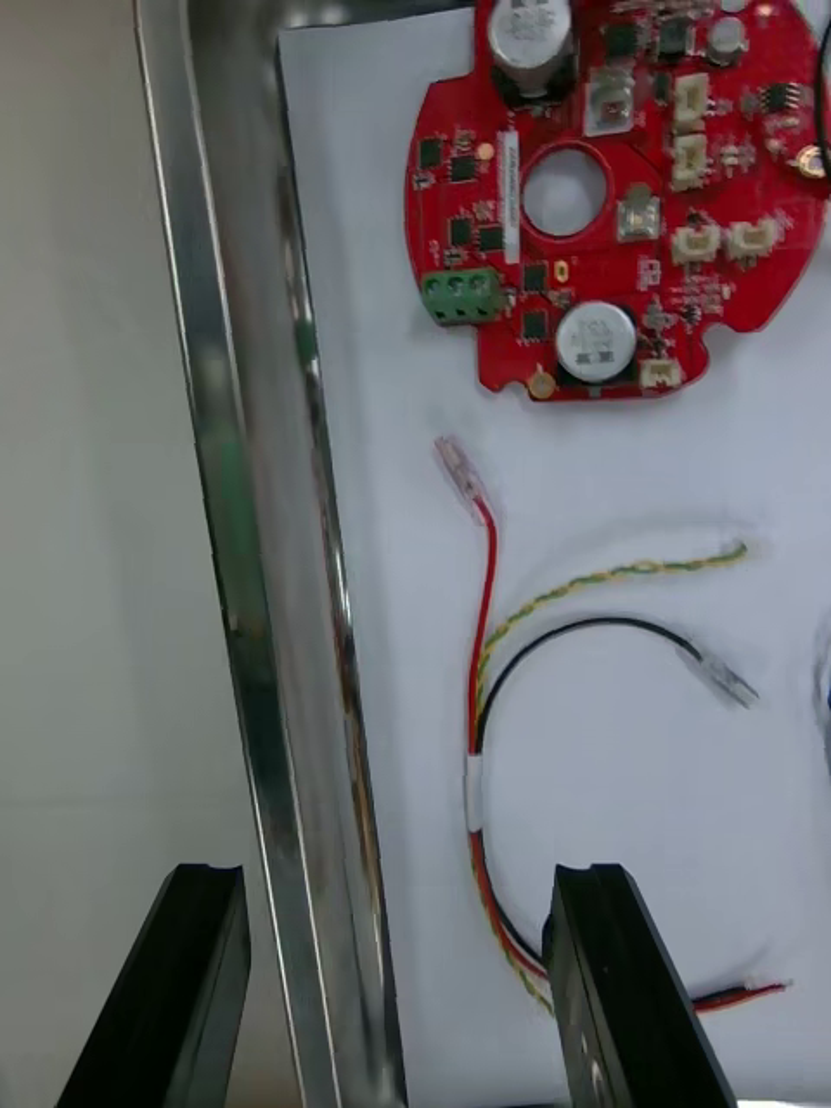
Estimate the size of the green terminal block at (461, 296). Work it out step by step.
Real span ≈ 1.8 cm
Edges: (423, 299), (501, 293)
Span in pixels = √((501 − 423)² + (299 − 293)²) = 78 px
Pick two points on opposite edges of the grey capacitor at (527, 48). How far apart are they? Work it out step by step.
Real span ≈ 1.6 cm
Edges: (492, 48), (572, 48)
Span in pixels = 572 − 492 = 80 px
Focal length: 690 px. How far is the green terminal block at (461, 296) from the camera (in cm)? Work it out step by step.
Distance from the camera = focal length × real span / span in pixels = 690 × 1.8 / 78 = 15.9 cm
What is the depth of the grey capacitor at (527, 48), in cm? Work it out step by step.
Distance from the camera = focal length × real span / span in pixels = 690 × 1.6 / 80 = 13.8 cm
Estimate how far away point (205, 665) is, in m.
0.194
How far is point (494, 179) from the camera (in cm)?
15.4
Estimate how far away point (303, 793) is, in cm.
16.6
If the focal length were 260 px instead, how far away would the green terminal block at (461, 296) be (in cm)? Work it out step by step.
Distance from the camera = focal length × real span / span in pixels = 260 × 1.8 / 78 = 6.0 cm
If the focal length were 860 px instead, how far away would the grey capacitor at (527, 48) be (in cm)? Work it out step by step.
Distance from the camera = focal length × real span / span in pixels = 860 × 1.6 / 80 = 17.2 cm
